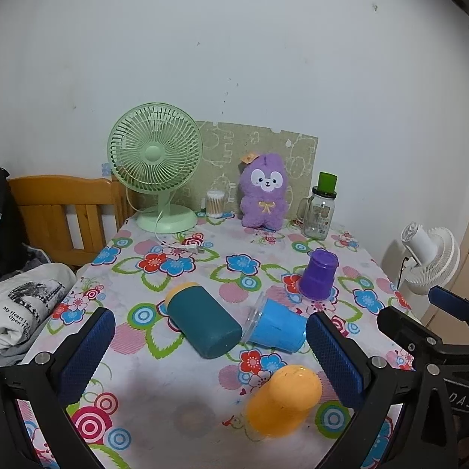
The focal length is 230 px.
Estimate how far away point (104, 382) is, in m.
0.230
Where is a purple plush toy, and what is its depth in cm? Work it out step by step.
Pixel: (263, 180)
Endpoints: (242, 192), (285, 191)
Apparent size = sqrt((285 - 242)^2 + (192 - 191)^2) = 43 px
Real size ≈ 12.2 cm
Distance from the camera = focal length * real size / apparent size = 230 * 12.2 / 43 = 65.3 cm
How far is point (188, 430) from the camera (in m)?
0.190
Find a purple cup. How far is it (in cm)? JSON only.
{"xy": [315, 283], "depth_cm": 37.3}
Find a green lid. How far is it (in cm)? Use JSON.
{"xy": [326, 184], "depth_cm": 54.3}
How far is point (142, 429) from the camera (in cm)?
18.4
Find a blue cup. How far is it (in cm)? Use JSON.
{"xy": [272, 326], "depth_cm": 27.0}
